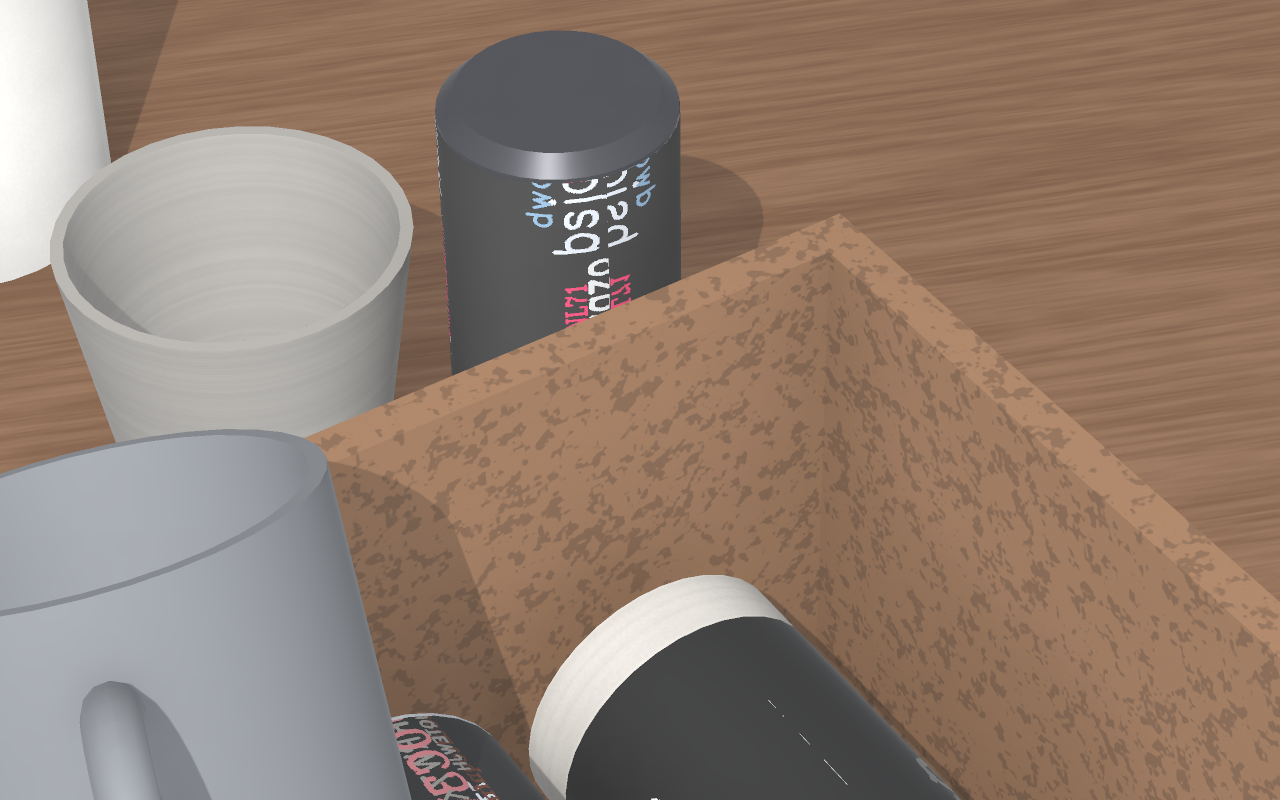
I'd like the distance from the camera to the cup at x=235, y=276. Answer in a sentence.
The camera is separated from the cup at x=235, y=276 by 80.4 cm.

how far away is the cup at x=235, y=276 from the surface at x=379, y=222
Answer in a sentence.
The vector from the surface at x=379, y=222 to the cup at x=235, y=276 has a length of 4.9 cm.

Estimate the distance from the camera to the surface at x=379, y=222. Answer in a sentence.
The estimated depth of the surface at x=379, y=222 from the camera is 77.5 cm.

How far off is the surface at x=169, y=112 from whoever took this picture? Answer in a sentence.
The z-distance from the camera to the surface at x=169, y=112 is 93.2 cm.

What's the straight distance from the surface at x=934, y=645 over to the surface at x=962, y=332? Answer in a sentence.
As the crow flies, the surface at x=934, y=645 to the surface at x=962, y=332 is 8.1 cm.

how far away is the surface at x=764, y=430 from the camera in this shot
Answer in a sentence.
Looking through the camera, the surface at x=764, y=430 is about 71.1 cm away.

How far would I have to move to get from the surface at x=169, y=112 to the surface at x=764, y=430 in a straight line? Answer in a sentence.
The distance from the surface at x=169, y=112 to the surface at x=764, y=430 is 28.7 cm.

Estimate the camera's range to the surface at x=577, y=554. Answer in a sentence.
The camera sees the surface at x=577, y=554 at a depth of 69.9 cm.

